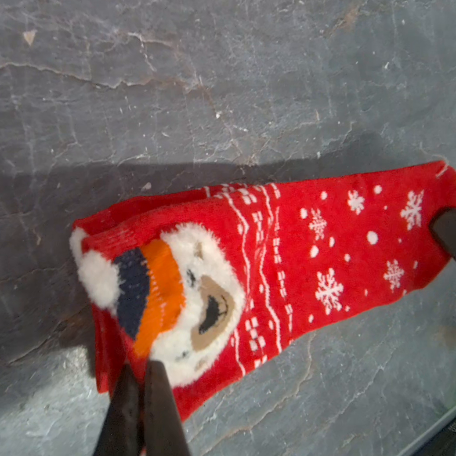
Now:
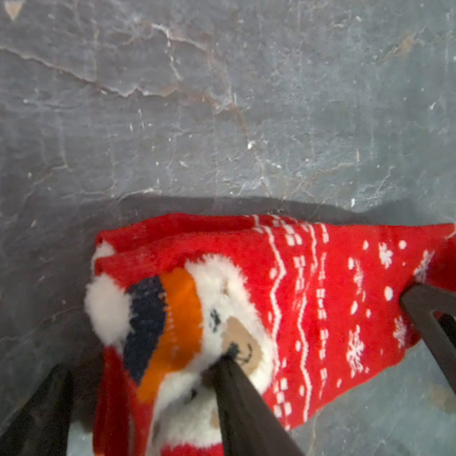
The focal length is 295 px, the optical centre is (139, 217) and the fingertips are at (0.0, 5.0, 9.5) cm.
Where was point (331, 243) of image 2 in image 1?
[282, 198]
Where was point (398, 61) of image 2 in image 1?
[345, 31]
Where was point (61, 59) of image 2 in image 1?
[65, 67]
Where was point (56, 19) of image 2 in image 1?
[58, 39]
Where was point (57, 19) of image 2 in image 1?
[59, 39]
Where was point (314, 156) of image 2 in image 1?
[276, 119]
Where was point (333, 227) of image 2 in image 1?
[282, 184]
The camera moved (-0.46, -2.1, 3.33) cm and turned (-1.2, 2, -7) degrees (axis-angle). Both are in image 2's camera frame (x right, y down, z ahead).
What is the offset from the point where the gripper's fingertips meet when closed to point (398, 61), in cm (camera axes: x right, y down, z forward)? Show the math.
Same point in image 1: (345, 31)
Lens distortion: small
With the camera's turn undone = (345, 31) rotated by (1.2, -2, 7) degrees = (353, 53)
Shift in x = 353 - 398 = -45 px
Pixels from centre = 353 - 139 = 214 px
Depth = (focal length * move right - pixels from centre * move ahead) / shift = (295 * (-0.46) - 214 * 3.33) / (-45) = (-135.7 - 712.62) / (-45) = -848.32 / (-45) = 18.9 cm
Right of the camera ~ 16.6 cm
Down from the camera ~ -9.3 cm
From the fingertips = (right, down, depth) - fingertips = (16.6, -9.3, 18.9) - (0.0, 5.0, 9.5) = (16.6, -14.3, 9.4) cm
Between the fingers? no
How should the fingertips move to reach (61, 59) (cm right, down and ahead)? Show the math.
Same point in image 1: (65, 67)
Lens distortion: small, but non-square pixels can throw off triangulation
Estimated depth ~ 8.8 cm
Right of the camera ~ -2.3 cm
Down from the camera ~ -4.4 cm
From the fingertips = (right, down, depth) - fingertips = (-2.3, -4.4, 8.8) - (0.0, 5.0, 9.5) = (-2.3, -9.4, -0.7) cm
Between the fingers? no
